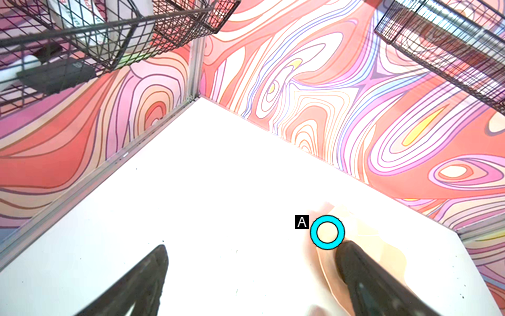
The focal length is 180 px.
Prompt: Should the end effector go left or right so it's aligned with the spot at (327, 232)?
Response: Right.

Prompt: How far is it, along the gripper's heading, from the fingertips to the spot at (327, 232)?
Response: 25.4 centimetres.

